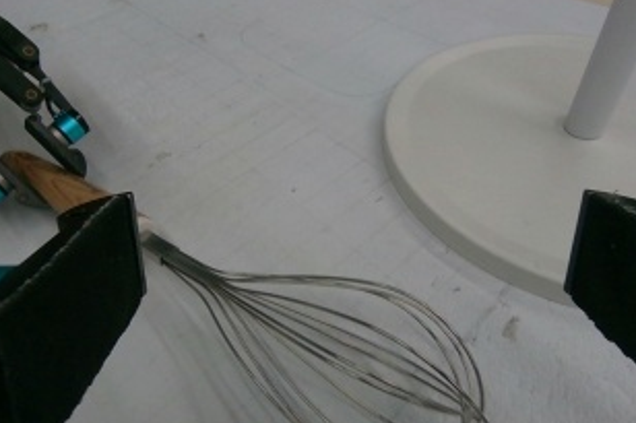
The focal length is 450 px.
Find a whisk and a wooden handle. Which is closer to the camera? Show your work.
Whisk: at (370, 374), depth ≈ 16.7 cm
Wooden handle: at (62, 188), depth ≈ 21.4 cm
Depths: 16.7 < 21.4
Answer: whisk
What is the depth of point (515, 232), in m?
0.193
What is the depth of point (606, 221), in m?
0.082
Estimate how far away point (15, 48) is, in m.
0.219
